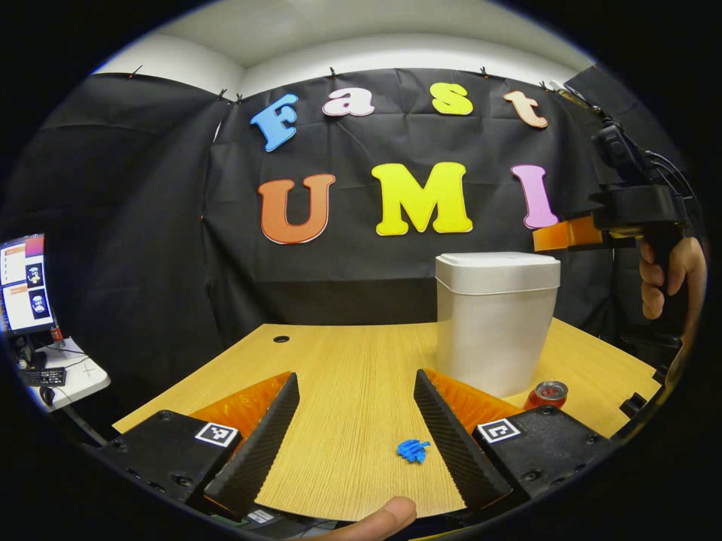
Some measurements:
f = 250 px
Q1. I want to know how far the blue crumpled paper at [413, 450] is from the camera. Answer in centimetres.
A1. 21.3

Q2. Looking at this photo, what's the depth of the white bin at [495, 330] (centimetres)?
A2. 28.5

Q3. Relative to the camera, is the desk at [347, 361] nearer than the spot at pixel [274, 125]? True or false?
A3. True

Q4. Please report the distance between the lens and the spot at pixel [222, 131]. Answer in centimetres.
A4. 79.9

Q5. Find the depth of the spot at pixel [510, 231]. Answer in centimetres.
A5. 77.6

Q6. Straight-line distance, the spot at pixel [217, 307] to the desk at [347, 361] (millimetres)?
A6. 651

